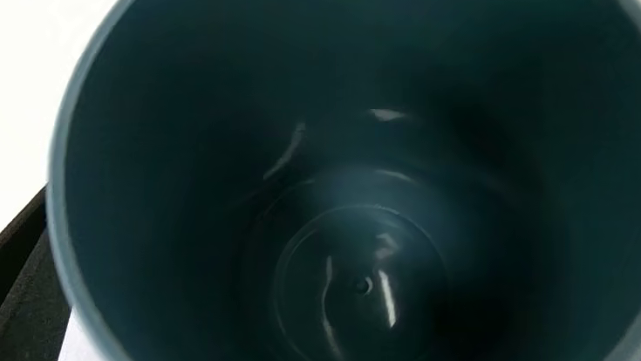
Find the depth of the spot at pixel [332, 305]. Measure in millimetres. Answer: 140 mm, roughly.
distance from camera to the spot at pixel [71, 51]? Measure in millimetres. Answer: Roughly 206 mm from the viewpoint.
how far away is the spot at pixel [33, 10] from the camera in this shot
Measure in millimetres. Answer: Approximately 215 mm.
